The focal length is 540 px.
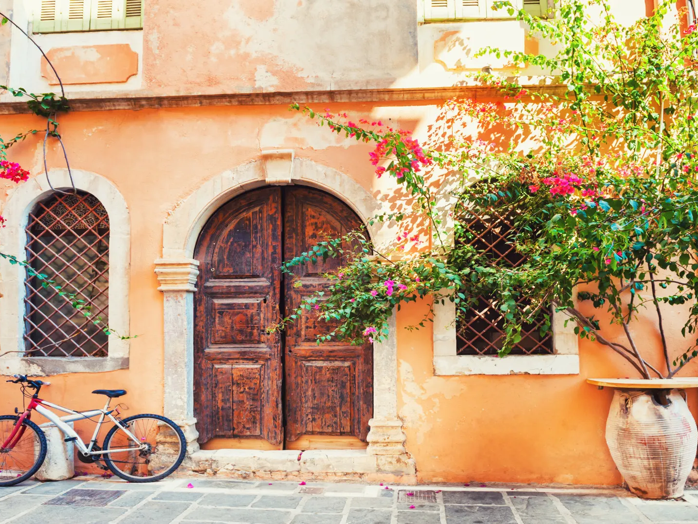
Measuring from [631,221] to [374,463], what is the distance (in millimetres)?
2628

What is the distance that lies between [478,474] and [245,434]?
1989 mm

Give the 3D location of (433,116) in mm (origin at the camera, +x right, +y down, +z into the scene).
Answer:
(718, -1236, 4555)

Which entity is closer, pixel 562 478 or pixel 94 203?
pixel 562 478

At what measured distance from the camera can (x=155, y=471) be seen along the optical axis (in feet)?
14.8

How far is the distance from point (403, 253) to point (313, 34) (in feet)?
6.79

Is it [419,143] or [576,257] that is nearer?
[576,257]

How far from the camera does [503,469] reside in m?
4.23

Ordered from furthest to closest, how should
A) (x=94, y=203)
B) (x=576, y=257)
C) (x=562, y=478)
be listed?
1. (x=94, y=203)
2. (x=562, y=478)
3. (x=576, y=257)

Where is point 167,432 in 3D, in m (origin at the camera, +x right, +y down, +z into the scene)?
(-1.47, 1.39, 4.52)

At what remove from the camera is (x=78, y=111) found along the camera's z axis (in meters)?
4.93

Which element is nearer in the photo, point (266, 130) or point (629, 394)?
point (629, 394)

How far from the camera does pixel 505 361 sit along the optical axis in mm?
4260

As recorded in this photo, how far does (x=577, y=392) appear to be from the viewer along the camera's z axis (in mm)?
4226

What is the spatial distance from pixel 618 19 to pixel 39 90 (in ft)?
16.8

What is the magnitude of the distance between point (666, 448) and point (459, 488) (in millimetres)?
1521

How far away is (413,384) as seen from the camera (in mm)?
4371

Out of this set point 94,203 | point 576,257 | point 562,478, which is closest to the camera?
point 576,257

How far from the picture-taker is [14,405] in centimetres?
478

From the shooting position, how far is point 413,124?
458cm

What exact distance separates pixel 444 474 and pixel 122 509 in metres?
2.36

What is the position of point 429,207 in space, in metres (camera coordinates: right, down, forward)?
(0.64, -0.43, 4.22)

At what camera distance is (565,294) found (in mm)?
3706
